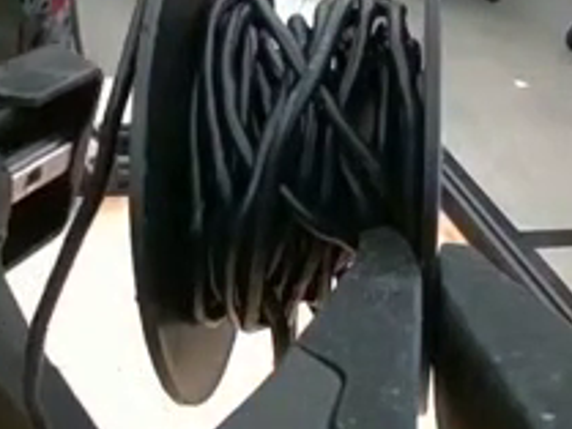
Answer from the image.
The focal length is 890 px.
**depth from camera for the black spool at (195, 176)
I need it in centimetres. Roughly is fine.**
Roughly 13cm from the viewpoint.

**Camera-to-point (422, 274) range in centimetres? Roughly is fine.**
Its depth is about 9cm.

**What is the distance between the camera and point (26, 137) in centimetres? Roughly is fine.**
Estimated at 20cm.

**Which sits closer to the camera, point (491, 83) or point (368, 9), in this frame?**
Should be point (368, 9).

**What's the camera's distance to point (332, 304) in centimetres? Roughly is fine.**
The depth is 8cm.

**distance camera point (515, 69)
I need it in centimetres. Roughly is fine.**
It's roughly 315cm from the lens.

